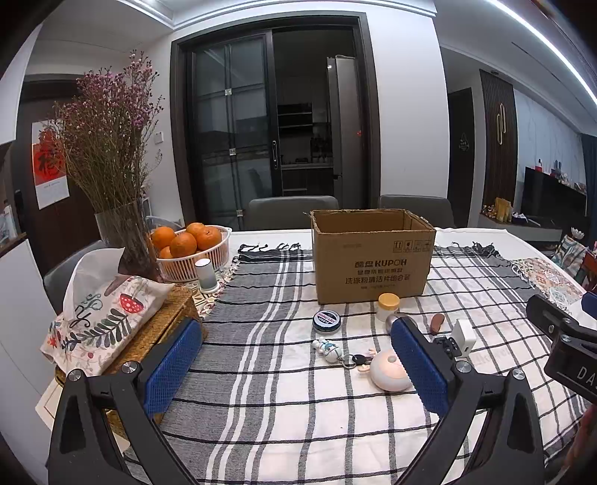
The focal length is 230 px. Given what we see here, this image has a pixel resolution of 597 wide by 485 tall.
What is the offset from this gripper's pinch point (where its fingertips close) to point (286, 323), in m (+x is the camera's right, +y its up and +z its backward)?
(-0.017, -0.092, -0.274)

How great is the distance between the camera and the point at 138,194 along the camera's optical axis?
39.3 centimetres

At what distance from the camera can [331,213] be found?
51.0 centimetres

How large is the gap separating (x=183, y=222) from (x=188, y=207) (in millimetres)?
134

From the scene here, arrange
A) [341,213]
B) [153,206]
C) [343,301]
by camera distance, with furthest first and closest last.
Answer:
[153,206], [341,213], [343,301]

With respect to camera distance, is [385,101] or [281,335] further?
[385,101]

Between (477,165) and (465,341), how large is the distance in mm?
3147

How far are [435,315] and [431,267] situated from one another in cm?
21.4

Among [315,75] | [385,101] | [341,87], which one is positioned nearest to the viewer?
[385,101]

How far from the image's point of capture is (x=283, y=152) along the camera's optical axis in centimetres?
358.8

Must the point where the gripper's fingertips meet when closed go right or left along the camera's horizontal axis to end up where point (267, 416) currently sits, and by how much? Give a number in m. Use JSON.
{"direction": "left", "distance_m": 0.036}

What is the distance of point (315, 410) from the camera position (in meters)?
0.243

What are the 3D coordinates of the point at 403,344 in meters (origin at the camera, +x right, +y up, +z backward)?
(0.050, -0.042, -0.093)

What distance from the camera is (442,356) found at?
7.0 cm

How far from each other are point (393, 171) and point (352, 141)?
0.410 meters

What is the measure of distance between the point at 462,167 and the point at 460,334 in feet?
11.293

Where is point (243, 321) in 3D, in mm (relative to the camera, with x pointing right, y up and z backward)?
(-98, -127, -413)

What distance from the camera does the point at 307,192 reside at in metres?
3.522

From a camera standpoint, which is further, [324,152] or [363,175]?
[324,152]

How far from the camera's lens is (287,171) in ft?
11.187

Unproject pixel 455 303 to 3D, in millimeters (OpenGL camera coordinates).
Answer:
(340, -106, -398)

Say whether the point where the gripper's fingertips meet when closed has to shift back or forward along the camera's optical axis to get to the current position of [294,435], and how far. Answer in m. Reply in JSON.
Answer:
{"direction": "forward", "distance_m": 0.082}

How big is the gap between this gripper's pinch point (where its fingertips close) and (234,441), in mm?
219

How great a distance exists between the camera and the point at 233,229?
191.1 cm

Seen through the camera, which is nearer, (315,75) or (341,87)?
(341,87)

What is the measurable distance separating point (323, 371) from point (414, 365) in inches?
10.06

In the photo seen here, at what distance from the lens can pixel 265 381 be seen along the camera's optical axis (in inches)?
11.43
